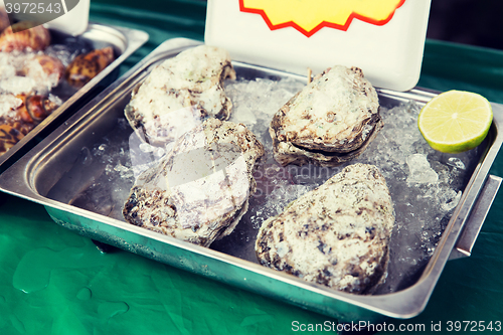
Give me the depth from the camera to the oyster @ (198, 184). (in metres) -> 0.360m
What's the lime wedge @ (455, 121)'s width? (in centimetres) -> 5.9cm
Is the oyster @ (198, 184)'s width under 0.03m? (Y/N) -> N
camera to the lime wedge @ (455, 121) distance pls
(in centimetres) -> 40.9cm
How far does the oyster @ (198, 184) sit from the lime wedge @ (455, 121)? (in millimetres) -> 210mm
